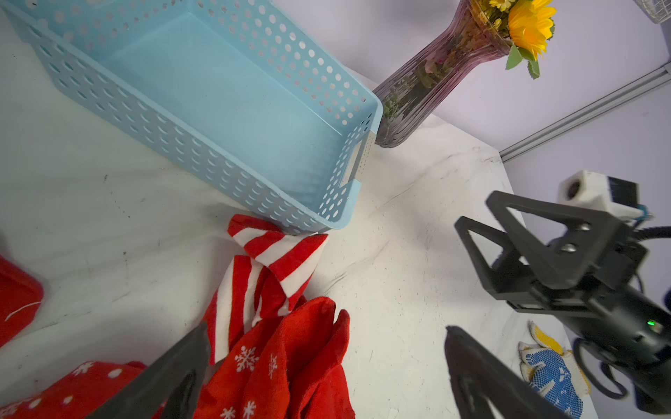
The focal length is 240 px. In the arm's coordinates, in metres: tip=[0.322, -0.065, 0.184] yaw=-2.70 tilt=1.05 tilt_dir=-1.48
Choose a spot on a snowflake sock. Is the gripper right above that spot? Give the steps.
Snowflake sock: at (268, 359)
Going straight down, the gripper lands at: (243, 338)
Offset right in the image ≈ 0.016 m
Offset up in the image ≈ -0.014 m
Image right, in the arm's axes = (cos(yaw), sin(yaw)) = (cos(-2.70), sin(-2.70)) = (-0.904, -0.427)
Image up, in the arm's axes = (-sin(yaw), cos(yaw)) = (0.427, -0.904)
Move = offset right × image right + offset up × image up = 0.016 × (-0.904, -0.427) + (-0.014) × (0.427, -0.904) = (-0.020, 0.006) m
Goal = tip + move = (0.322, -0.065) + (-0.020, 0.006) = (0.302, -0.059) m
Distance to move = √((-0.020)² + 0.006²) = 0.021 m
Lined up (within 0.02 m)? 0.021 ≥ 0.02, so no
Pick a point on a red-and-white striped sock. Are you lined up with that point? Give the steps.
Red-and-white striped sock: at (280, 254)
Going straight down, the gripper lands at: (243, 338)
Offset right in the image ≈ 0.013 m
Offset up in the image ≈ 0.065 m
Image right, in the arm's axes = (cos(yaw), sin(yaw)) = (cos(-2.70), sin(-2.70)) = (-0.904, -0.427)
Image up, in the arm's axes = (-sin(yaw), cos(yaw)) = (0.427, -0.904)
Move = offset right × image right + offset up × image up = 0.013 × (-0.904, -0.427) + 0.065 × (0.427, -0.904) = (0.016, -0.064) m
Goal = tip + move = (0.322, -0.065) + (0.016, -0.064) = (0.338, -0.129) m
Distance to move = √(0.016² + (-0.064)²) = 0.066 m
Lined up (within 0.02 m)? 0.066 ≥ 0.02, so no
